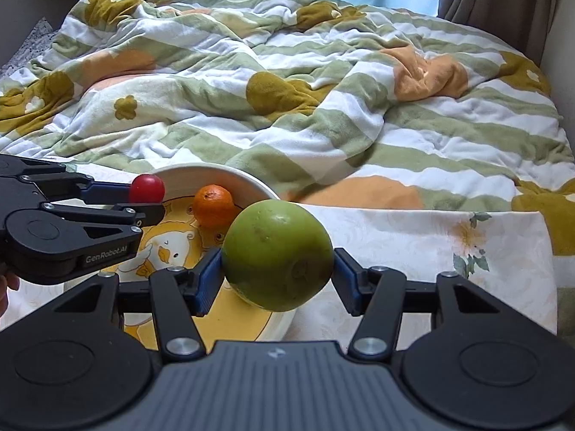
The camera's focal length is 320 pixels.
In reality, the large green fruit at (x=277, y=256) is 4.4 centimeters wide.
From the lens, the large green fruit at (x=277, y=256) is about 11.2 centimeters away.
